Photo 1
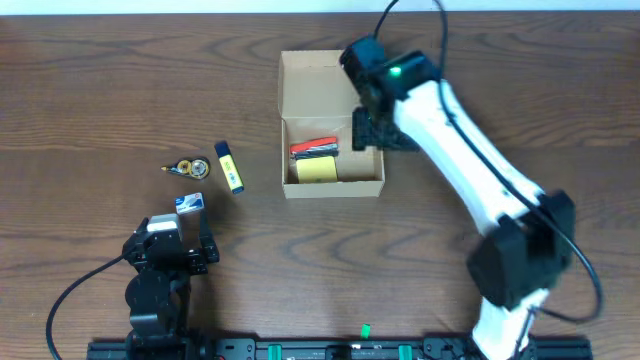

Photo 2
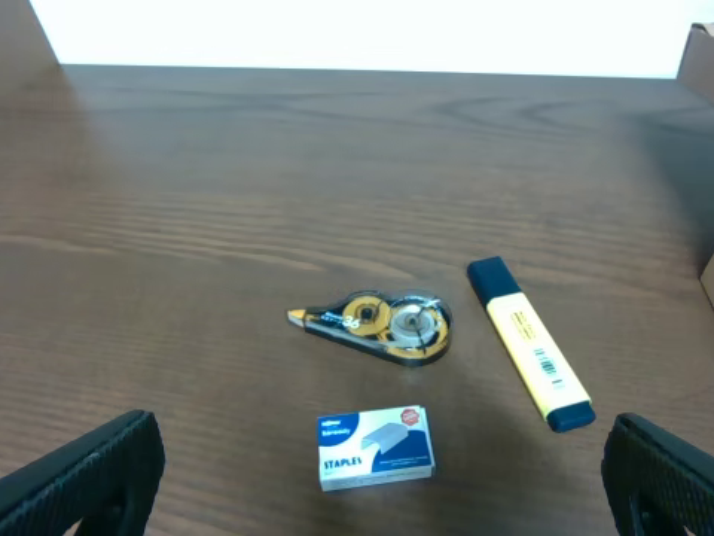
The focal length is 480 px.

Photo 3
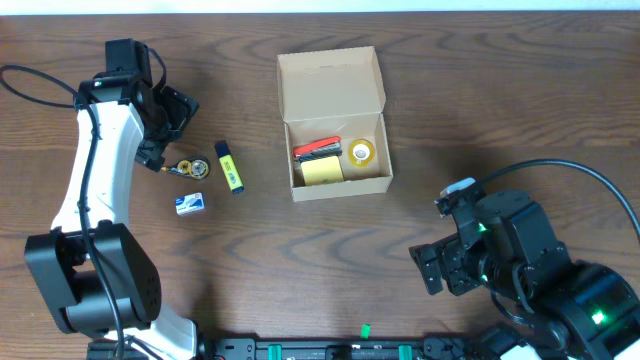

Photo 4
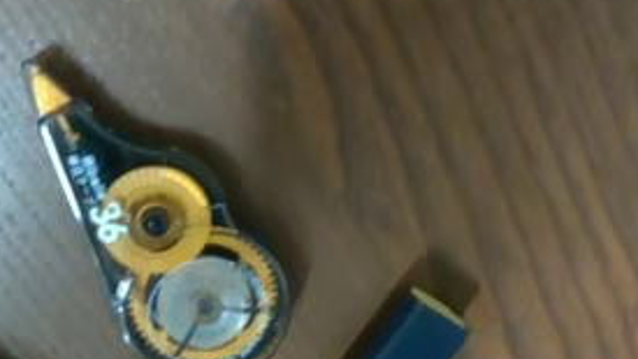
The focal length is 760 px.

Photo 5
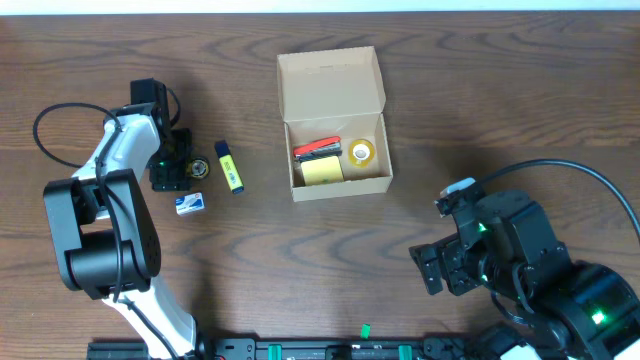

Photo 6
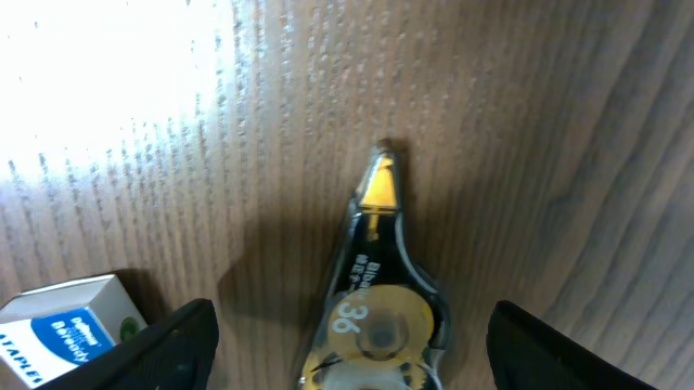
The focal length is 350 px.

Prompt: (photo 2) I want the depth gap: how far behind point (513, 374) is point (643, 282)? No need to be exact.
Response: roughly 4 centimeters

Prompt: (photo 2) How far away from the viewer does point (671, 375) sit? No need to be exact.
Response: roughly 25 centimeters

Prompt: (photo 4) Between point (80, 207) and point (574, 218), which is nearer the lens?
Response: point (80, 207)

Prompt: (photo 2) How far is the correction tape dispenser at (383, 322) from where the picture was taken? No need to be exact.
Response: roughly 28 centimeters

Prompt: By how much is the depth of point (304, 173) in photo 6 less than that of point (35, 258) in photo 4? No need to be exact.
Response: 12 centimeters

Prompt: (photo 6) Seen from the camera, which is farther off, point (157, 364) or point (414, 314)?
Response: point (414, 314)

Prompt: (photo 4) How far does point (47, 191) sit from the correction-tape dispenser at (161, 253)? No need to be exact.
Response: roughly 3 centimeters

